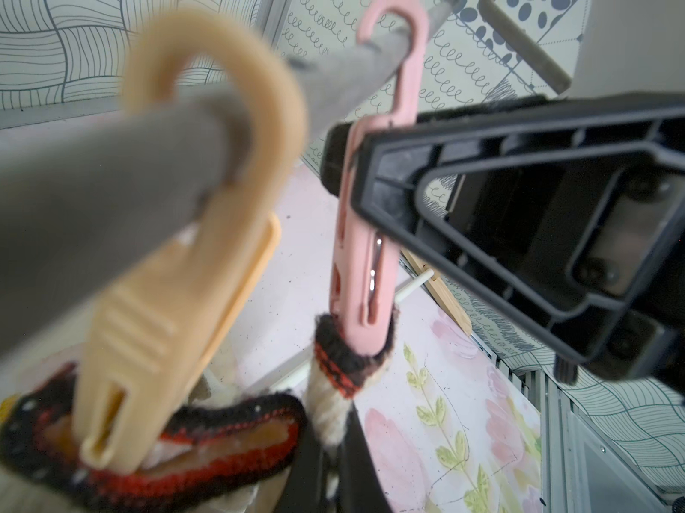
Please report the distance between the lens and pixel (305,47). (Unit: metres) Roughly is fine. 0.47 metres.
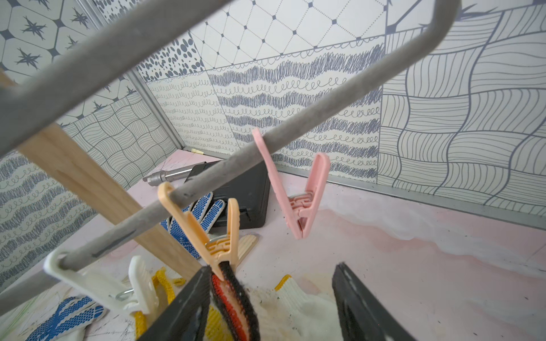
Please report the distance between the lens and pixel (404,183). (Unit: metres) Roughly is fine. 0.39 metres.
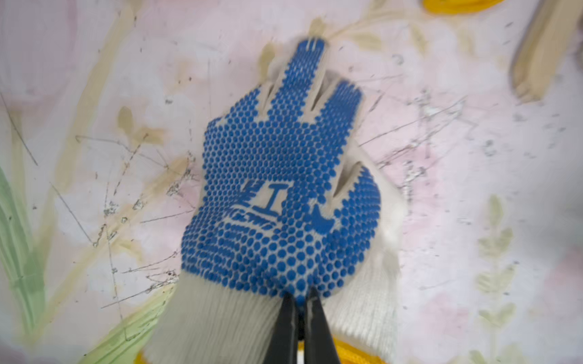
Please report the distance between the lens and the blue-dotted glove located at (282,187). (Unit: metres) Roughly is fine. 0.11 metres.
